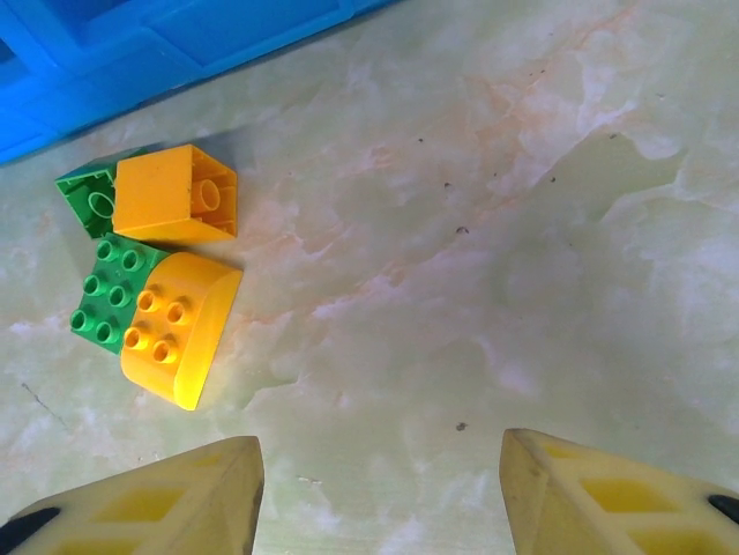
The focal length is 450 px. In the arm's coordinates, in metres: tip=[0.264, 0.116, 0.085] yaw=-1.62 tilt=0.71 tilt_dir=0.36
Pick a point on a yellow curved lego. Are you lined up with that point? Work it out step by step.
Yellow curved lego: pixel (179, 324)
Spot straight below the gripper: (448, 417)
Offset right in the picture ≈ -0.100 m
Offset up in the picture ≈ 0.037 m
Picture right, in the arm's axes = (cos(yaw), sin(yaw)) = (cos(-1.62), sin(-1.62)) = (-0.049, -0.999)
Picture up, in the arm's axes = (-sin(yaw), cos(yaw)) = (0.999, -0.049)
Move = offset right × picture right + offset up × picture up = -0.100 × (-0.049, -0.999) + 0.037 × (0.999, -0.049) = (0.042, 0.098) m
Target = tip + move = (0.264, 0.116) + (0.042, 0.098) = (0.306, 0.214) m
Length of the move = √(0.042² + 0.098²) = 0.107 m
Lined up (within 0.02 m)? 0.107 ≥ 0.02, so no
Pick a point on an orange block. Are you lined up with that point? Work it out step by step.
Orange block: pixel (173, 194)
Spot straight below the gripper: (448, 417)
Offset right in the picture ≈ -0.097 m
Offset up in the picture ≈ 0.087 m
Picture right, in the arm's axes = (cos(yaw), sin(yaw)) = (cos(-1.62), sin(-1.62)) = (-0.049, -0.999)
Picture up, in the arm's axes = (-sin(yaw), cos(yaw)) = (0.999, -0.049)
Move = offset right × picture right + offset up × picture up = -0.097 × (-0.049, -0.999) + 0.087 × (0.999, -0.049) = (0.092, 0.093) m
Target = tip + move = (0.264, 0.116) + (0.092, 0.093) = (0.356, 0.209) m
Length of the move = √(0.092² + 0.093²) = 0.131 m
Lined up (within 0.02 m)? 0.131 ≥ 0.02, so no
